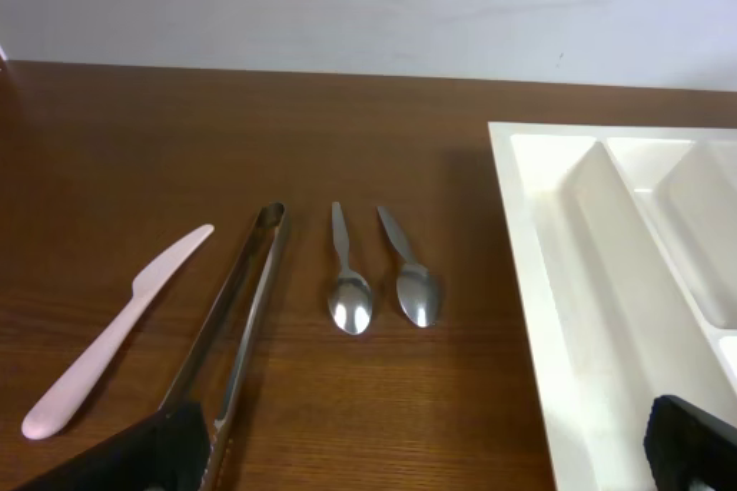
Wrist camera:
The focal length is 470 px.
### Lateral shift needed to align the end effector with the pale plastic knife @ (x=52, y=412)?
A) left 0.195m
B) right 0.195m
A

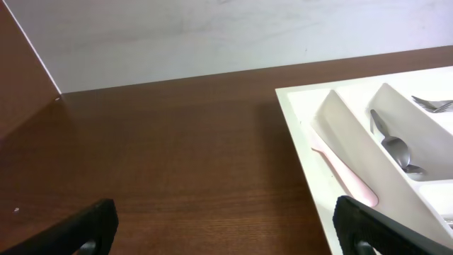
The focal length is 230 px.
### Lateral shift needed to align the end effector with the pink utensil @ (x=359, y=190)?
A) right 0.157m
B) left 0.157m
A

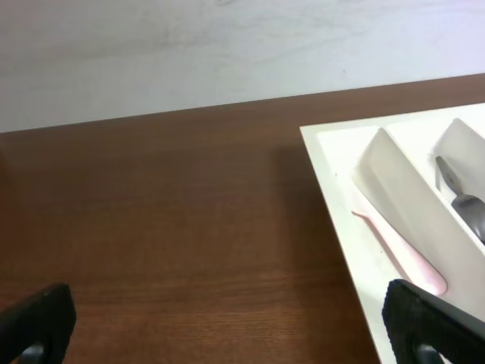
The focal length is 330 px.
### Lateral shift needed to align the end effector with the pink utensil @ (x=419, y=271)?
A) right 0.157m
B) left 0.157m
A

